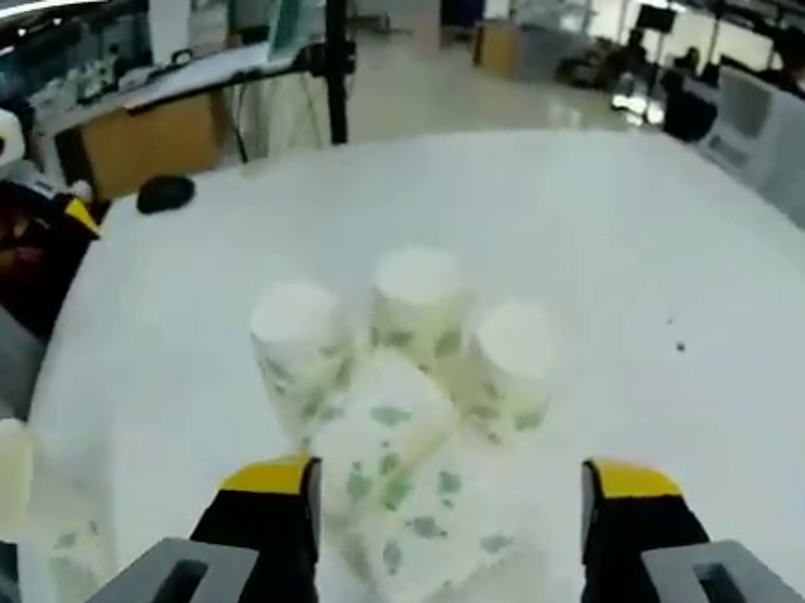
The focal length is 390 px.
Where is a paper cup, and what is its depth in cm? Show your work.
Position in the image: (420, 284)
Edge pixels: (373, 307), (464, 321)
Size in the image = √((464 - 373)² + (321 - 307)²) = 92 px
Real size ≈ 5.3 cm
Distance from the camera = focal length · real size / size in the image = 390 · 5.3 / 92 = 22.5 cm
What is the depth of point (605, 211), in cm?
48.0
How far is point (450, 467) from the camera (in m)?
0.16
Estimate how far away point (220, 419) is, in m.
0.23
